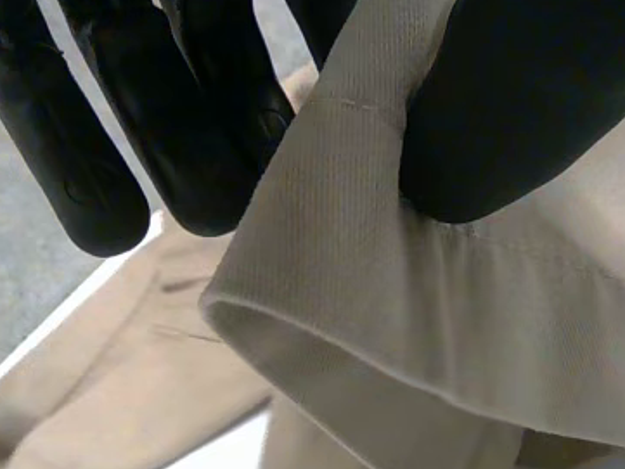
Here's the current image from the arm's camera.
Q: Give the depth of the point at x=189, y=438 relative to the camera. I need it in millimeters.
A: About 304 mm
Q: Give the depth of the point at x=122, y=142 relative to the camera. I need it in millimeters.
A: About 637 mm
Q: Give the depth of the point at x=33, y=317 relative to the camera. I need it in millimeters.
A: About 621 mm
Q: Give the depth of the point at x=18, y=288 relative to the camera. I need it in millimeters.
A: About 614 mm
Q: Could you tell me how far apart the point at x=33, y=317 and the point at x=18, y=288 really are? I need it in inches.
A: About 1.2 in
